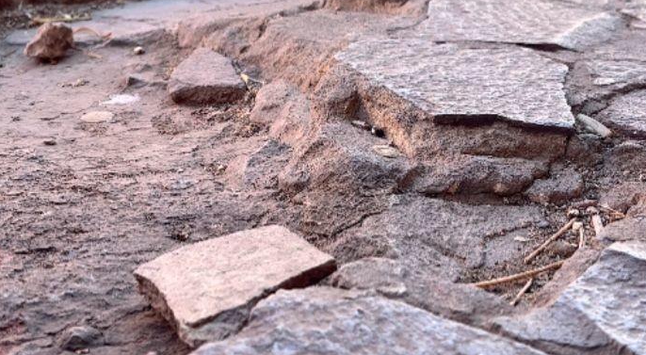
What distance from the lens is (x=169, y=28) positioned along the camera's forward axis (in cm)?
215

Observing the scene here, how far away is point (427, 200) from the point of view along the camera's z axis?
50.9 inches

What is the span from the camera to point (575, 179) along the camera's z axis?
1365 mm

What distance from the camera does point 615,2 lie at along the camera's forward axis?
2.17m

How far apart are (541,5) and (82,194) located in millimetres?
1132

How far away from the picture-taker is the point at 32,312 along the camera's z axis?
1.08 m

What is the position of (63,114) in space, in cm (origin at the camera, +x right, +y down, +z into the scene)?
(-45, -11, 173)

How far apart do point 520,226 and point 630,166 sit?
23 cm

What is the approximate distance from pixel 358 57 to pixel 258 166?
316 mm

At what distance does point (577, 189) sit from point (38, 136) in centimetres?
85

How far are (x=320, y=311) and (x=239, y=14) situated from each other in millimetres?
1293

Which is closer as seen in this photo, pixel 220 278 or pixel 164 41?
pixel 220 278

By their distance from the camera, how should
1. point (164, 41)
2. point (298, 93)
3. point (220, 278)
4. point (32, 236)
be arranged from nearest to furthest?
point (220, 278), point (32, 236), point (298, 93), point (164, 41)

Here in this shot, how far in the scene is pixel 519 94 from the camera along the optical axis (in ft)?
4.90

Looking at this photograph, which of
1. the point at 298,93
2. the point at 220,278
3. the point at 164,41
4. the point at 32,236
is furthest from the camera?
the point at 164,41

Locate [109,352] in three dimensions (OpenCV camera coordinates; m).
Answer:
(-0.22, 0.18, 1.01)

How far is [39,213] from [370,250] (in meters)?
0.46

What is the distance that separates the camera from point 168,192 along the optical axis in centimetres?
137

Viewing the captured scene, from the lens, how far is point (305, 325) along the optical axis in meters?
0.93

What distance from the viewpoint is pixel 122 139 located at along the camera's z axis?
1.60 metres

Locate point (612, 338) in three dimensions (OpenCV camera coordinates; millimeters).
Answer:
(283, 157, 984)

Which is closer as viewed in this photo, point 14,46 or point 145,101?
point 145,101

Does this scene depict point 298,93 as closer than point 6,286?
No
